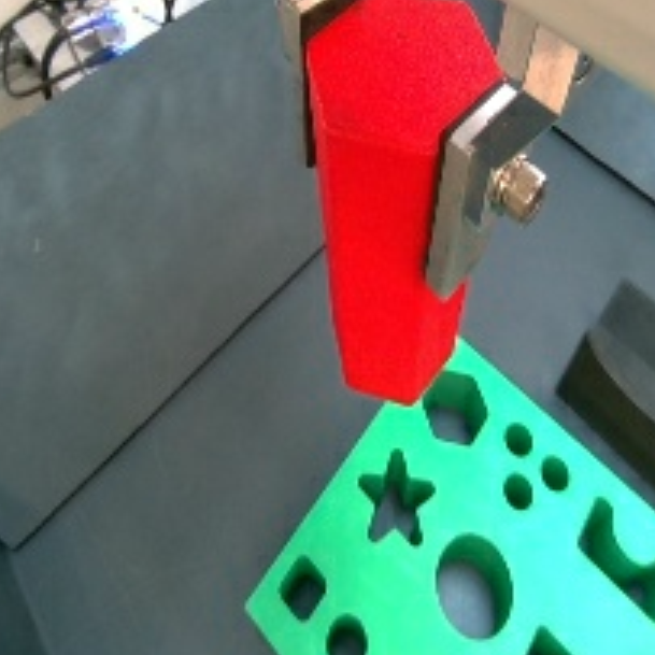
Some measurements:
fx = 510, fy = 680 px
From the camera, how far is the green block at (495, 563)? Somewhere near 0.366 meters.
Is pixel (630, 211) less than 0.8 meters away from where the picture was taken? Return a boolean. true
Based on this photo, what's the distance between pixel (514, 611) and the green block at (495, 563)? approx 0.034 meters
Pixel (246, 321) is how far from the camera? Somewhere near 0.501 meters.
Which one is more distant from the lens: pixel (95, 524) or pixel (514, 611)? The more distant is pixel (95, 524).
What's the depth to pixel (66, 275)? It's about 0.408 meters away.
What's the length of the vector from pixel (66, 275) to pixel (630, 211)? About 0.572 meters apart.
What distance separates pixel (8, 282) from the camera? It's about 0.385 meters away.
